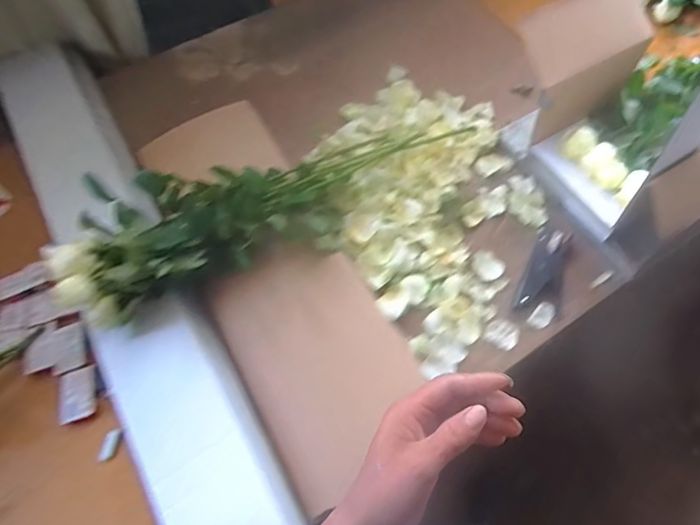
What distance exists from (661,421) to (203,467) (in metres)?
1.191

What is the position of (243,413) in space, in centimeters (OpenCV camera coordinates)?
(-13.6, 20.1, 67.0)

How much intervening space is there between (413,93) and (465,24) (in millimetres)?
202

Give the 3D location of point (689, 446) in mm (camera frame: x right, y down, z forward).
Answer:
(919, 502, 1159)

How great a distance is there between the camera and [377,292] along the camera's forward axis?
2.349 ft

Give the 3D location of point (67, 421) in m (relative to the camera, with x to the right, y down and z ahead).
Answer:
(-0.365, 0.210, 0.704)

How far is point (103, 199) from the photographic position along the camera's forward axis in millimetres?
698

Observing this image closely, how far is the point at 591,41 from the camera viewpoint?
1.992 ft

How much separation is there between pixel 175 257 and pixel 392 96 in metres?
0.480

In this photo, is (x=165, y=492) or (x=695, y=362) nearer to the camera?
(x=165, y=492)

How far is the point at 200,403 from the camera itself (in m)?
0.624

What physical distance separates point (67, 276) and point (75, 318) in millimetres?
114

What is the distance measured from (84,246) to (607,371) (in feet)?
4.177

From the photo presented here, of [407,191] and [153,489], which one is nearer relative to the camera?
[153,489]

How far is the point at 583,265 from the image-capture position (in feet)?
2.236

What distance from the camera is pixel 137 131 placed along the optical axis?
104.6cm

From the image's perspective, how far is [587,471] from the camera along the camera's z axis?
1218 mm

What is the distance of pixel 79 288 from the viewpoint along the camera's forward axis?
26.42 inches

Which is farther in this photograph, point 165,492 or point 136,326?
point 136,326

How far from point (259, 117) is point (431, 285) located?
1.574 ft

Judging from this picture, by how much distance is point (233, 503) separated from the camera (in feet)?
2.079
